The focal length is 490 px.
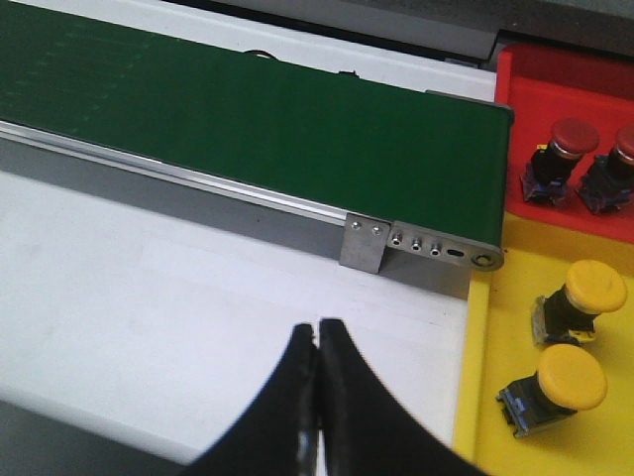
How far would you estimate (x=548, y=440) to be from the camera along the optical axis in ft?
1.080

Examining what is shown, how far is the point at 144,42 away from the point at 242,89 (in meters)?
0.115

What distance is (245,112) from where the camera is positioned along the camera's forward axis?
1.341ft

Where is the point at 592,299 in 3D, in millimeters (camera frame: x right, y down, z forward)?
(176, 46, 310)

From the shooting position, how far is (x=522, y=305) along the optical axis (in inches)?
15.29

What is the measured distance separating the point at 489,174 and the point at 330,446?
33.3 cm

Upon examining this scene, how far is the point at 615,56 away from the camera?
51.7cm

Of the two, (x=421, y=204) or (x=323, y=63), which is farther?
(x=323, y=63)

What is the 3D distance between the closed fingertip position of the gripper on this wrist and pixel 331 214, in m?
0.246

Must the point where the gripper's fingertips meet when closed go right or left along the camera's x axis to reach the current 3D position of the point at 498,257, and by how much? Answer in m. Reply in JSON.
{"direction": "right", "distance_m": 0.125}

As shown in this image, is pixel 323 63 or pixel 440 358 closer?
pixel 440 358

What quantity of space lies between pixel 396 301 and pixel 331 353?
30.3 cm

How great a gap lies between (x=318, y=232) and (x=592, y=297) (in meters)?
0.211

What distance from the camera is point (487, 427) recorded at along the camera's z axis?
33.2 centimetres

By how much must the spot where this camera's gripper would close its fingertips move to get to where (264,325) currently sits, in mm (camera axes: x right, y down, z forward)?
(-40, 44, 257)

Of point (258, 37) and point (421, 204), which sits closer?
point (421, 204)

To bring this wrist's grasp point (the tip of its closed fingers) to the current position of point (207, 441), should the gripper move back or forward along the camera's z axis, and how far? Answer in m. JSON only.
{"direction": "forward", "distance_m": 0.206}

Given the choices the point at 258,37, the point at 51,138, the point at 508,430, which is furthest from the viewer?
the point at 258,37

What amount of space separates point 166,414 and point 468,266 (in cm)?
23.3

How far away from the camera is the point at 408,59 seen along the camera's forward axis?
1.894 ft

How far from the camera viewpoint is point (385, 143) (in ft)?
1.292

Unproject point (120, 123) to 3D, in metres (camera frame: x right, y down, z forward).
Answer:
(-0.156, -0.083, 0.395)

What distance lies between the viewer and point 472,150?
0.392m

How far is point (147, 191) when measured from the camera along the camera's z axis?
17.59 inches

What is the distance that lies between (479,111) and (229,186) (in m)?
0.223

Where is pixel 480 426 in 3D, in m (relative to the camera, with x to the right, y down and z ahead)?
(0.113, 0.135, 0.333)

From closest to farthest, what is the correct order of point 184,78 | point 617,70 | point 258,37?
point 184,78, point 617,70, point 258,37
